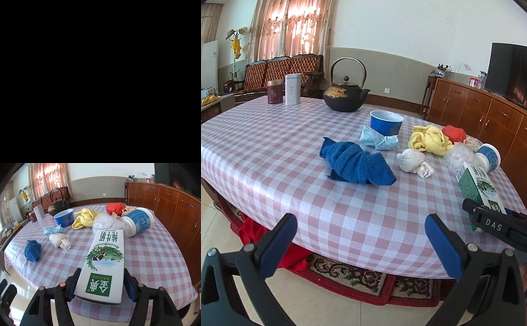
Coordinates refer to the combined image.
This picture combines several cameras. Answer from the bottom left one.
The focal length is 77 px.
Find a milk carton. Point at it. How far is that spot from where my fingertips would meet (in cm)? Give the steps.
Where the fingertips would meet: at (101, 270), depth: about 12.9 cm
Milk carton: at (104, 263), depth: about 9.8 cm
Forward = object depth - fingertip depth = 9.8 - 12.9 = -3.1 cm
Right of the fingertips: about 0.3 cm
Down from the fingertips: about -1.9 cm
Distance = sqrt(forward^2 + right^2 + down^2) = sqrt((-3.1)^2 + 0.3^2 + (-1.9)^2) = 3.6 cm
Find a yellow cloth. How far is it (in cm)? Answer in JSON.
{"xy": [85, 218], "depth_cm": 21.1}
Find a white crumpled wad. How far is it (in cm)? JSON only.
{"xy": [59, 241], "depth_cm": 16.5}
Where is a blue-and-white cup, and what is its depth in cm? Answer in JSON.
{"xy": [139, 221], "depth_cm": 15.7}
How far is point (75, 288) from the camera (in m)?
0.08
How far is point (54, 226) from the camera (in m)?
0.24
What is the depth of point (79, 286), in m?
0.08
